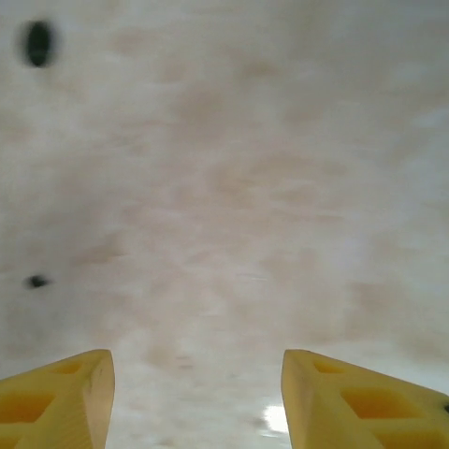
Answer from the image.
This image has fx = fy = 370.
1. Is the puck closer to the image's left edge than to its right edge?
yes
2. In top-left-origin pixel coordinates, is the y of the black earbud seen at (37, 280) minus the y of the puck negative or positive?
positive
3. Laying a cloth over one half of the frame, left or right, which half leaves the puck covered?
left
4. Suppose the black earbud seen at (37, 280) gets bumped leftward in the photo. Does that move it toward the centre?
no
